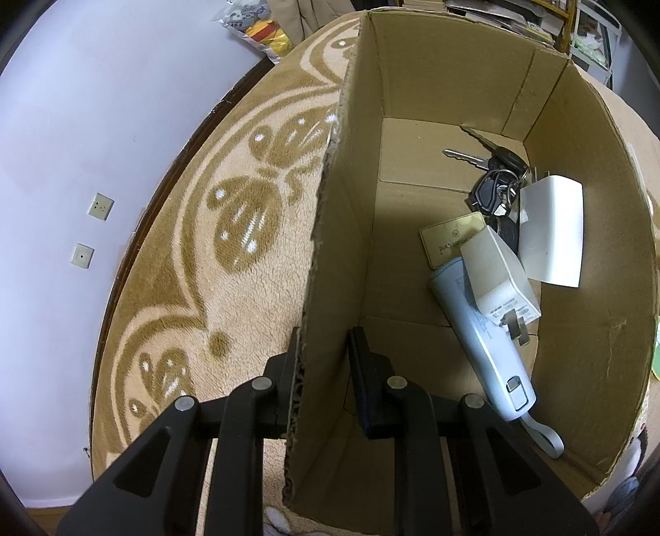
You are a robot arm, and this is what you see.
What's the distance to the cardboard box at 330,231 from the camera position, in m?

0.074

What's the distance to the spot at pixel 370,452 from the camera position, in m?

0.135

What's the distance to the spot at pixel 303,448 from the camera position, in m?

0.069

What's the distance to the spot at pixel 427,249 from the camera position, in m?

0.156

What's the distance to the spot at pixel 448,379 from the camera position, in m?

0.137

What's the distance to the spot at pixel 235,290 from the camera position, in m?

0.203

